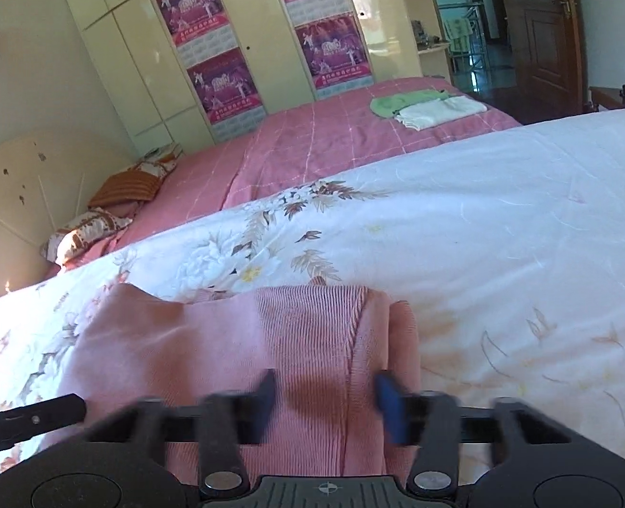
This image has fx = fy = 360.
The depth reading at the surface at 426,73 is 2.3 meters.
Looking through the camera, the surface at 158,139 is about 2.4 meters away.
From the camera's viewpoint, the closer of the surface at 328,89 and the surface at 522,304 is the surface at 522,304.
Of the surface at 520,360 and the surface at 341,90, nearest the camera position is the surface at 520,360.
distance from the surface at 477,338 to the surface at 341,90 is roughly 2.3 meters
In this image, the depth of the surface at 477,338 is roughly 0.2 meters.
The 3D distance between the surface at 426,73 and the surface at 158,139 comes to 2.0 meters.
